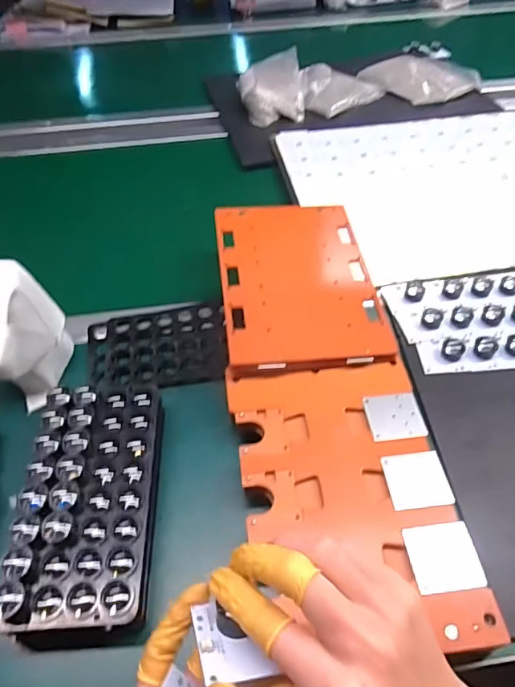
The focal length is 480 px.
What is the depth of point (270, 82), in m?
0.842
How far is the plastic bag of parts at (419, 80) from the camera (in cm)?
89.9
